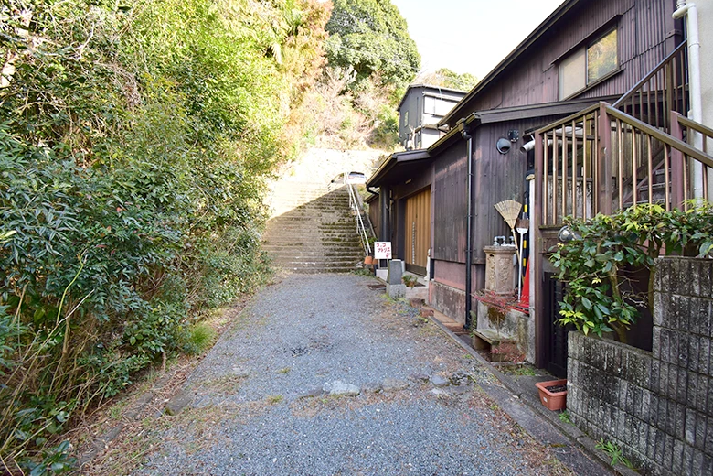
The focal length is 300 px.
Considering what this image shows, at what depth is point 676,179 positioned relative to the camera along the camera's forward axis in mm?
2176

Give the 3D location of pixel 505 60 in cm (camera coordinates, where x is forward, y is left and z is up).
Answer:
(678, -338, 402)

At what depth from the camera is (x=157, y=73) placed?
12.1 feet

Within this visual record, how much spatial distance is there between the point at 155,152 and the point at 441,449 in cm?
353

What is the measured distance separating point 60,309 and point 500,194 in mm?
4964

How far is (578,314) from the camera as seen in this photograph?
213 centimetres

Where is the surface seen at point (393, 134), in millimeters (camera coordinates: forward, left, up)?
(22092, -2753, 7655)

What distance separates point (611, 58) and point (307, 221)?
9.81 metres

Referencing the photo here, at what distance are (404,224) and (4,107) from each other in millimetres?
7606

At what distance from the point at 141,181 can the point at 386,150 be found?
20.5m

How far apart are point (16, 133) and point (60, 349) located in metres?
1.76

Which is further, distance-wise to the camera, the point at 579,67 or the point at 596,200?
the point at 579,67

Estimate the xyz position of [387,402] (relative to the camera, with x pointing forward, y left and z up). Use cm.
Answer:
(268, -28, -147)

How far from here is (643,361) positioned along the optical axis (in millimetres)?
1778

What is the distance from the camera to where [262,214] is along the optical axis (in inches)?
319

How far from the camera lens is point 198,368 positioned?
337cm

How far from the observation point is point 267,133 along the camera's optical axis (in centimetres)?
657

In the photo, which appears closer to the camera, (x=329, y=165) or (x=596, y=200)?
(x=596, y=200)

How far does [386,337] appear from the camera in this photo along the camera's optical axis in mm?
4326

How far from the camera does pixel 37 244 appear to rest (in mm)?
1670

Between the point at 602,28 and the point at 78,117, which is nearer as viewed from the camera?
the point at 78,117

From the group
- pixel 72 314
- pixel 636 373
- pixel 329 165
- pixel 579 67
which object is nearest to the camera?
pixel 636 373

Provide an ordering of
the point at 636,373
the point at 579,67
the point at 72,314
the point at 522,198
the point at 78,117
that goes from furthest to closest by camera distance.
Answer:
the point at 579,67 > the point at 522,198 > the point at 78,117 > the point at 72,314 > the point at 636,373
